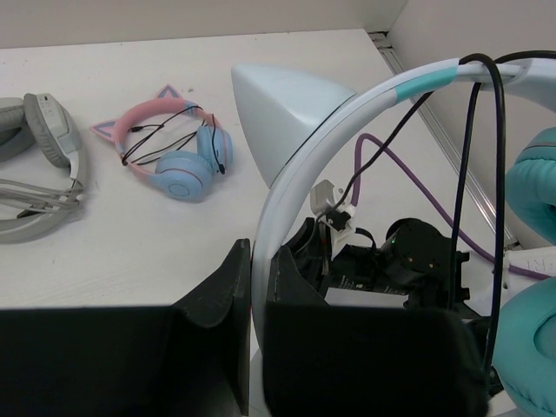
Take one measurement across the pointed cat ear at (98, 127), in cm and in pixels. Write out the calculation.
Physical size: about 3.4 cm
Opposite edges: (91, 126), (112, 130)
Size in the image = sqrt((112 - 91)^2 + (130 - 126)^2) = 21 px
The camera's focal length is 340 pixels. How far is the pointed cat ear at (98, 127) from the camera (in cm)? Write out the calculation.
Depth = focal length * physical size / size in the image = 340 * 3.4 / 21 = 55.0 cm
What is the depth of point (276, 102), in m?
0.128
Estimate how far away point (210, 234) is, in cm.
56.7
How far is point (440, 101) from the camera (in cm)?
86.8
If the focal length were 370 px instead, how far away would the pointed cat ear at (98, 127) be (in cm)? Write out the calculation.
Depth = focal length * physical size / size in the image = 370 * 3.4 / 21 = 59.9 cm
